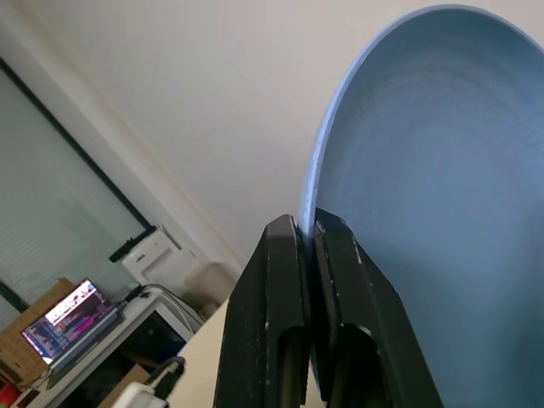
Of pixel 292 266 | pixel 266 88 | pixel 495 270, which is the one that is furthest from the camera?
pixel 266 88

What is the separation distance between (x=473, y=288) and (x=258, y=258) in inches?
4.49

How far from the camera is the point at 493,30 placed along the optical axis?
5.49 inches

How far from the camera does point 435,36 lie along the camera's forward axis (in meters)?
0.129

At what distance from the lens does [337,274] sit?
6.8 cm

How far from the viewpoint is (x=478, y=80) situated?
15.2cm

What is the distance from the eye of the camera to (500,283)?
0.148m

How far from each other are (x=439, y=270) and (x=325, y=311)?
0.089m

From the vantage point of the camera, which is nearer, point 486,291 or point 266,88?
point 486,291

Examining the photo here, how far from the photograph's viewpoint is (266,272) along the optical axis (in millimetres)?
68

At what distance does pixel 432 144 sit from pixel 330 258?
9.6 centimetres

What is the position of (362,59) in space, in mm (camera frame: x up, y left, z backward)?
(45, -29, -103)

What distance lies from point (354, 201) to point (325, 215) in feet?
0.127

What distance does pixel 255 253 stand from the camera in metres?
0.074

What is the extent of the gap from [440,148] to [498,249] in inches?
2.18

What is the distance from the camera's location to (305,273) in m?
0.071

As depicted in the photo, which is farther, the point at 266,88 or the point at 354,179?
the point at 266,88

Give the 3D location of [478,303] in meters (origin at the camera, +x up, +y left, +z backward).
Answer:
(-0.042, -0.089, -0.140)

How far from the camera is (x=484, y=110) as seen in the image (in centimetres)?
15.7

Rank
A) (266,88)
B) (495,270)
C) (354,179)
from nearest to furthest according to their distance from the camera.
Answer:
(354,179), (495,270), (266,88)

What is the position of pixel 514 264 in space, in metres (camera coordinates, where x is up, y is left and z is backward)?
(-0.028, -0.114, -0.154)

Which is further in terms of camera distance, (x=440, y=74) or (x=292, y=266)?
(x=440, y=74)

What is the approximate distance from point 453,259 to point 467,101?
0.072 m
